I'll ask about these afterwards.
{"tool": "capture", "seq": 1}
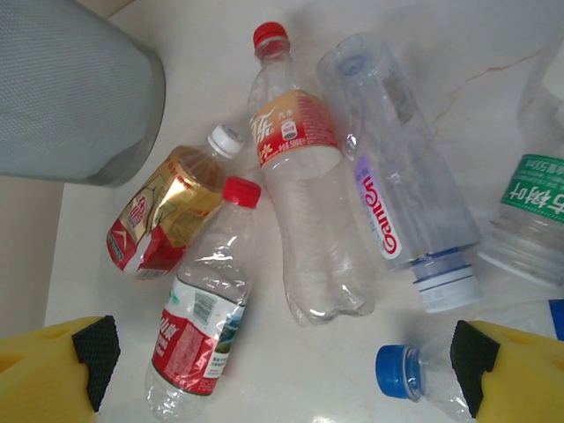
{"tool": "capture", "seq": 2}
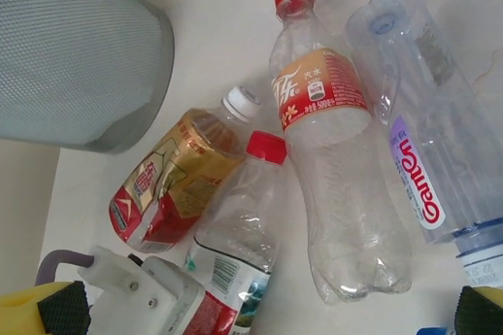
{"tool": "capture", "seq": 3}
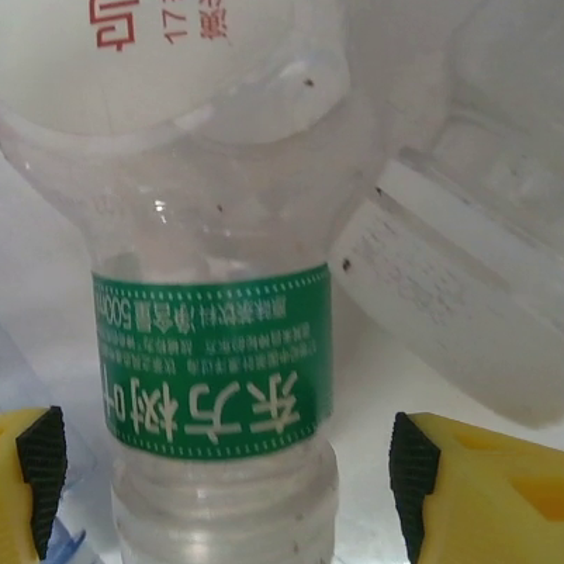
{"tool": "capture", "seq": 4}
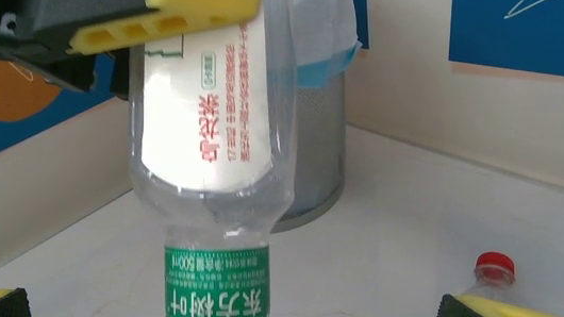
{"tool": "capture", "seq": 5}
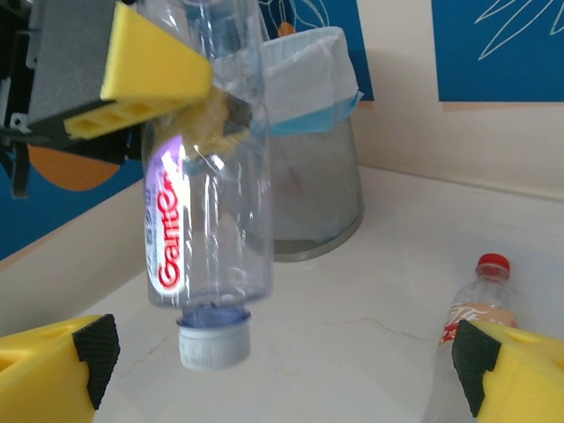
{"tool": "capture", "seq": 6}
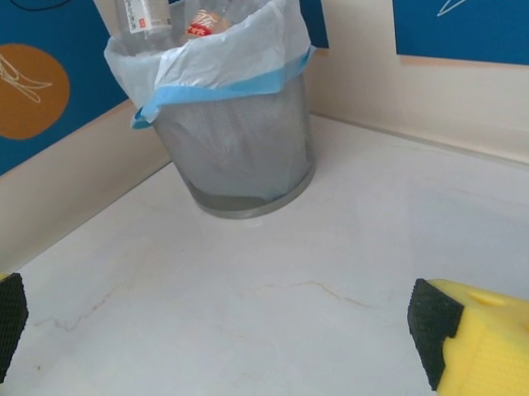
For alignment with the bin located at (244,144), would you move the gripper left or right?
Confirmed: right.
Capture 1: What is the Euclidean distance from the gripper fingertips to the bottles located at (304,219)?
About 15.0 cm straight-line.
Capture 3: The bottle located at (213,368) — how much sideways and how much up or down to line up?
Move 0.2 cm to the left and 2.0 cm up.
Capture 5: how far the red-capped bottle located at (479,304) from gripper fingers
28.6 cm from the fingertips.
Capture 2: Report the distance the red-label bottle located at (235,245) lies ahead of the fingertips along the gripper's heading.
Approximately 17.6 cm.
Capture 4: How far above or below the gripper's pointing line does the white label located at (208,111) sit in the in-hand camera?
A correction of 2.7 cm up.
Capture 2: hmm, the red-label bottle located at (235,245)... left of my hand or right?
Looks like left.
